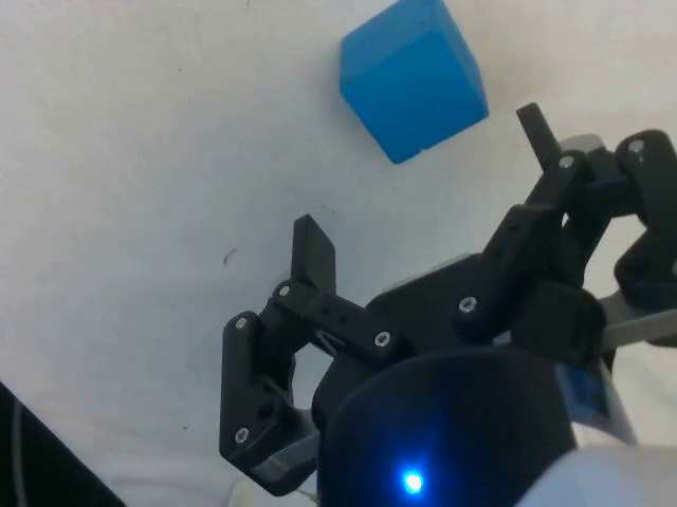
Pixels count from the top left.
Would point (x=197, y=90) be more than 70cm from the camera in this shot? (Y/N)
N
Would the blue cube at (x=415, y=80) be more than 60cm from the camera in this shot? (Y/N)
N
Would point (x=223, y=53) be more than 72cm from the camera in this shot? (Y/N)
N
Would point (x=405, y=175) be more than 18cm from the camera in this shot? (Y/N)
Y
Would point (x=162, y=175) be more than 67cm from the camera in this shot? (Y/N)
N
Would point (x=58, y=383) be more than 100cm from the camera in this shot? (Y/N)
N
